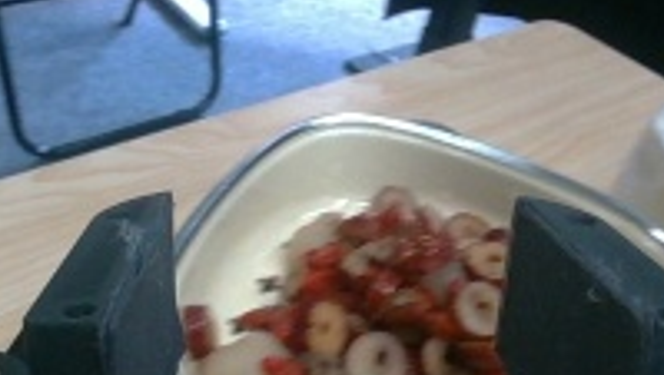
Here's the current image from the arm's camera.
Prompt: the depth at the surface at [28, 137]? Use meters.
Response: Maybe 1.24 m.

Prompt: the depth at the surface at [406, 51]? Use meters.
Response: Maybe 1.83 m.

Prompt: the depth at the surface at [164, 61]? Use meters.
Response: Maybe 1.61 m.

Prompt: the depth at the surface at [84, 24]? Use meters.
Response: Maybe 1.67 m.

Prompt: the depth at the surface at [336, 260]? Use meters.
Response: Maybe 0.20 m.

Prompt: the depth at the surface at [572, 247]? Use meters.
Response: Maybe 0.09 m.

